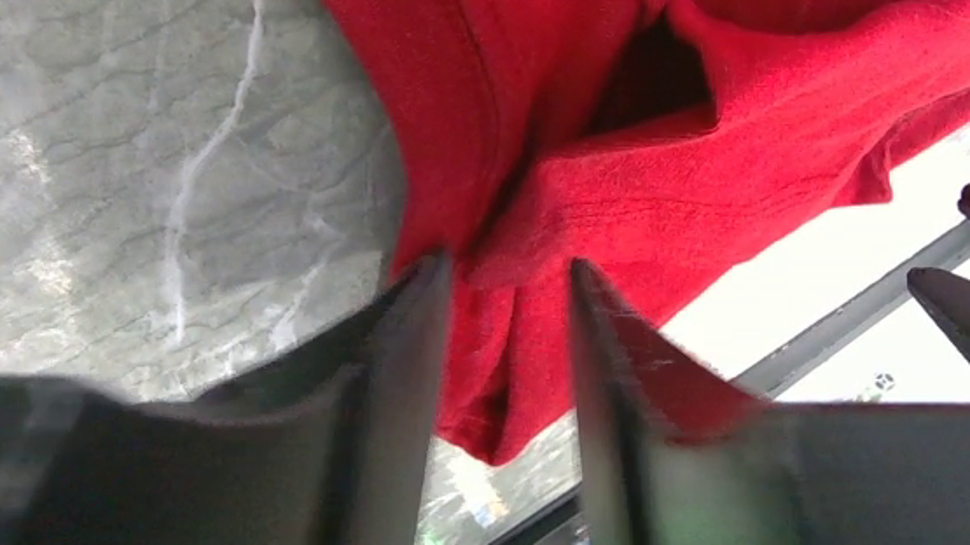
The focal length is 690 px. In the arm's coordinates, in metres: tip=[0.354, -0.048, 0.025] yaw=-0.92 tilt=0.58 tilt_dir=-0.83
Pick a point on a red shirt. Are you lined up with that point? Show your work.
Red shirt: pixel (659, 9)
Going straight down, the gripper lands at: (497, 257)
Gap right in the picture: about 0.035 m
Gap up in the picture: about 0.053 m
Picture right, in the arm's axes = (cos(yaw), sin(yaw)) = (cos(-0.92), sin(-0.92)) = (0.606, -0.796)
Picture up, in the arm's axes = (-sin(yaw), cos(yaw)) = (0.796, 0.606)
Move = gap right * picture right + gap up * picture up = 0.035 * (0.606, -0.796) + 0.053 * (0.796, 0.606) = (0.063, 0.004) m
Target = tip + move = (0.354, -0.048) + (0.063, 0.004) = (0.417, -0.044) m
Distance to move = sqrt(0.063^2 + 0.004^2) = 0.063 m
Lined up (within 0.02 m)? 0.063 >= 0.02, so no
